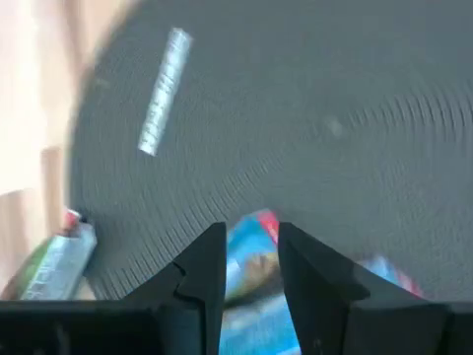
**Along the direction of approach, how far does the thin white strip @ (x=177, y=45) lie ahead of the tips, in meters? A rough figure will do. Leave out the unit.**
0.18

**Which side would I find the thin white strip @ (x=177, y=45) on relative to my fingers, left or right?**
left

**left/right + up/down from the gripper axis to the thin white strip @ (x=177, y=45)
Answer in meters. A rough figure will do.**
left 0.05, up 0.07

